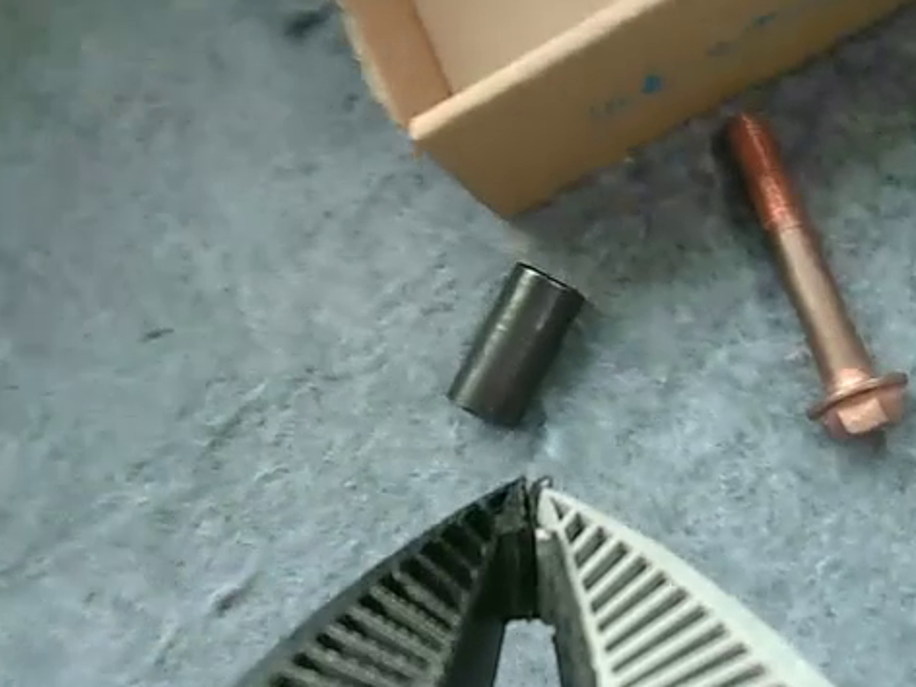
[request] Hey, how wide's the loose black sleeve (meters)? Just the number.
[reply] 0.018
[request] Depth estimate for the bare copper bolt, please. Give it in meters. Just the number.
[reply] 0.180
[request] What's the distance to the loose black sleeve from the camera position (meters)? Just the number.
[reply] 0.190
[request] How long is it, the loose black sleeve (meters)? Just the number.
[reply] 0.034
